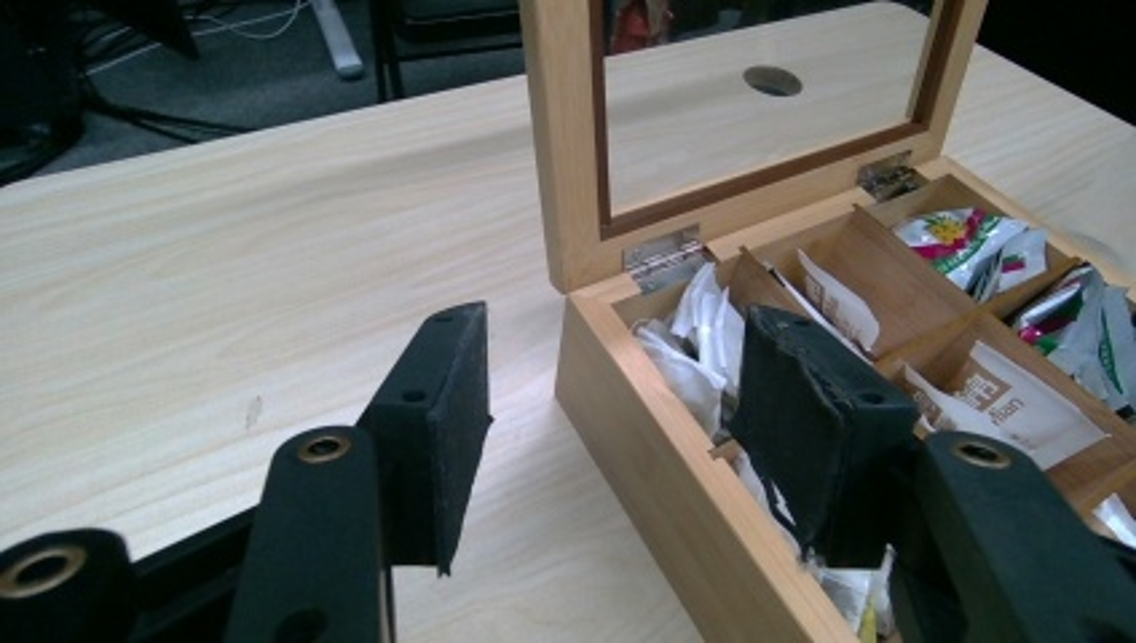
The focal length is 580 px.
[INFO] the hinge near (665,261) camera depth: 0.237 meters.
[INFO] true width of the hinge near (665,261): 0.019 meters.
